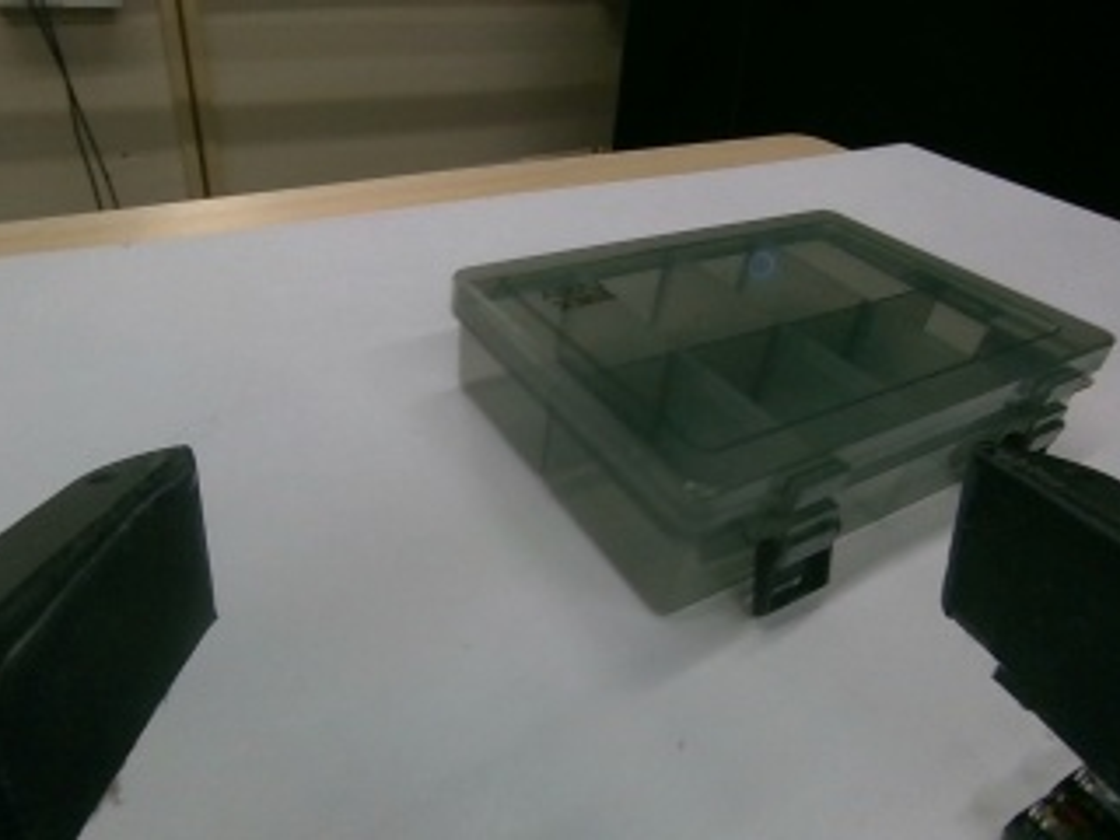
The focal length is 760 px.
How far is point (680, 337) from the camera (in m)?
0.28
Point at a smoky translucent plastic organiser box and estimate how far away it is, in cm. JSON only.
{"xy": [663, 376], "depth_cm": 23.7}
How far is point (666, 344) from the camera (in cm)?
24.9
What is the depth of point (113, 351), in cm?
29.2
